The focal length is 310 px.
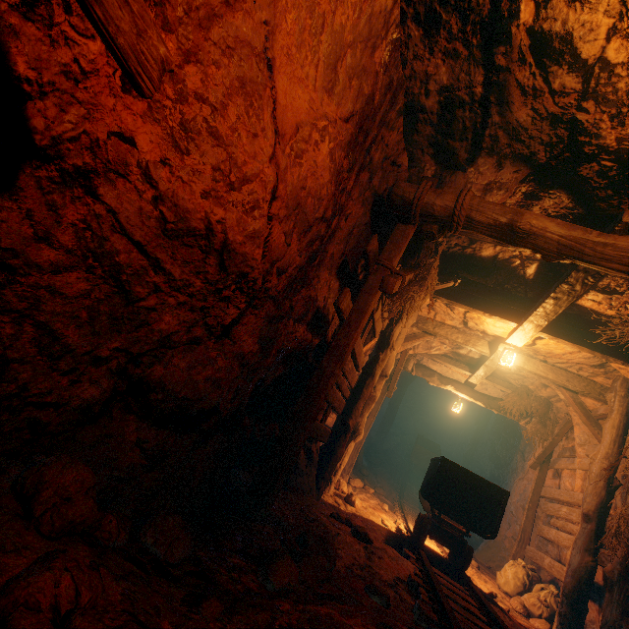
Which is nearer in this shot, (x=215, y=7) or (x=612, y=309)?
(x=215, y=7)

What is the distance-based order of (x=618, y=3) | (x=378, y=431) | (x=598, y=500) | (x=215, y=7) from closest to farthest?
(x=215, y=7) < (x=618, y=3) < (x=598, y=500) < (x=378, y=431)

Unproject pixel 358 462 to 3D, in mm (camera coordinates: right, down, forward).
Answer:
(1624, 5493, 11680)

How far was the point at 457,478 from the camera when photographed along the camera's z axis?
16.5 feet

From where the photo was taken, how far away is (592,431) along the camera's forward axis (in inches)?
253

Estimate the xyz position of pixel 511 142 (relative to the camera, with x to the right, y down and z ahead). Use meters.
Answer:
(2.11, -1.85, 3.38)

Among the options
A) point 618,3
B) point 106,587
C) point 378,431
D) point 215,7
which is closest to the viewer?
point 106,587

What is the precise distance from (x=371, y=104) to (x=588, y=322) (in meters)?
4.64

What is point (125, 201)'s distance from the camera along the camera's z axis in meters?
1.55

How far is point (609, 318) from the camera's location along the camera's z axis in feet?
15.5

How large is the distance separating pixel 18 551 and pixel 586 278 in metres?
5.25

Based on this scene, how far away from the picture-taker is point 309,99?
2398 millimetres

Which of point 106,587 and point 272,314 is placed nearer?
point 106,587

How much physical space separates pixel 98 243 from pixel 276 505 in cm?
342

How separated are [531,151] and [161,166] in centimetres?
364

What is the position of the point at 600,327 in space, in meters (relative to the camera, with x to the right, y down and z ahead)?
(4.18, 0.19, 4.59)

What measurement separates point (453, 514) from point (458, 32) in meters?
6.01

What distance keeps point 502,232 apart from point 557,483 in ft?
25.5

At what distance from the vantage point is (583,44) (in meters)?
2.39

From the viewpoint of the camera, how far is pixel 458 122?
3486 mm

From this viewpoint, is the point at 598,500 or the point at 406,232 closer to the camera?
the point at 406,232

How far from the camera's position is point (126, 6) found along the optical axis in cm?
84

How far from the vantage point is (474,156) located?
373 centimetres
